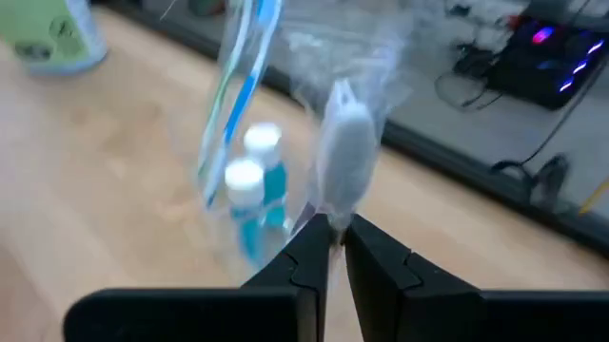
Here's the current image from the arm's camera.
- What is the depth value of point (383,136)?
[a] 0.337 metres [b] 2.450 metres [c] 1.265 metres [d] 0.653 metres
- a
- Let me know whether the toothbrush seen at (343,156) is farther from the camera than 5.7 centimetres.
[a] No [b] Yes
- b
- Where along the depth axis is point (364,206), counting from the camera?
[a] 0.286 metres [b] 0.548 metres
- a
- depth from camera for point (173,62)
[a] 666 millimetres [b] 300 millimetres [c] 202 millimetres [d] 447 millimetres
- d
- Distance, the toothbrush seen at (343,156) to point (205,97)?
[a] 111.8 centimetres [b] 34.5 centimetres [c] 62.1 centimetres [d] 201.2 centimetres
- b
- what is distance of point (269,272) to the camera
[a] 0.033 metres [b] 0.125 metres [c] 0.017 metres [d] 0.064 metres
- d
